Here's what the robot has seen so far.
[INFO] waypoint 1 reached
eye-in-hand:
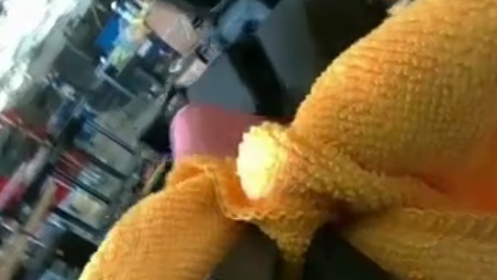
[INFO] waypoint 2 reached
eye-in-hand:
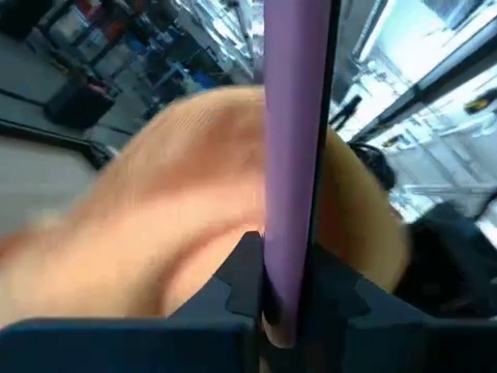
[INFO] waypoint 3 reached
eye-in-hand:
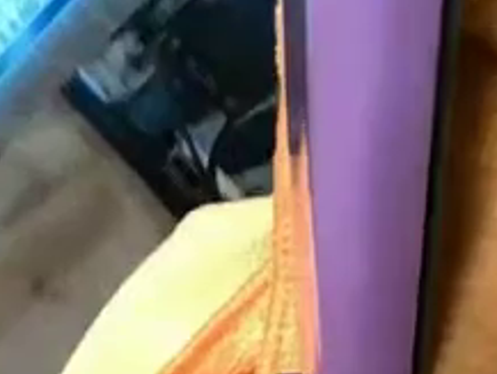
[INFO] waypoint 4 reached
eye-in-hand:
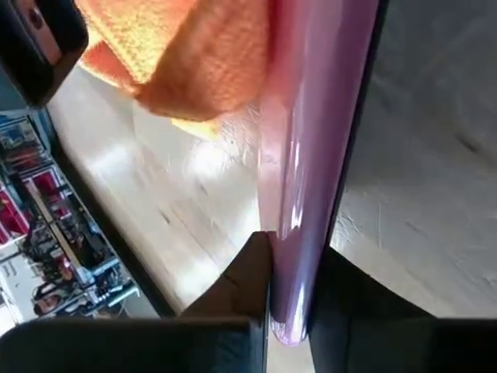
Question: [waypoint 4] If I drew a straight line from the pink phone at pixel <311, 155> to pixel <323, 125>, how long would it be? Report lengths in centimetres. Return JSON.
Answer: {"value_cm": 0.6}

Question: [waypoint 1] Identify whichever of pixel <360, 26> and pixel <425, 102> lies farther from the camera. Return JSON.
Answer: {"value": "pixel <360, 26>"}

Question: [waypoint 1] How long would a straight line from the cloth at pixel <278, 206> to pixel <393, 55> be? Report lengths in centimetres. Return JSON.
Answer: {"value_cm": 3.7}

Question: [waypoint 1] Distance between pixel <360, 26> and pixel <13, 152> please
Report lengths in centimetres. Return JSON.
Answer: {"value_cm": 438.6}

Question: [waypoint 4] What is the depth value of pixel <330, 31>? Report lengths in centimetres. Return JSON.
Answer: {"value_cm": 5.3}

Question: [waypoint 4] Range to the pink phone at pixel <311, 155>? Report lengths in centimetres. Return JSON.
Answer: {"value_cm": 6.3}

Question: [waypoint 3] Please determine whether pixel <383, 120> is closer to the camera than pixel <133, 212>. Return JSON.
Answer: {"value": true}

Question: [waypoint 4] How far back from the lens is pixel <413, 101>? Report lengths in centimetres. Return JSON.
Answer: {"value_cm": 7.5}

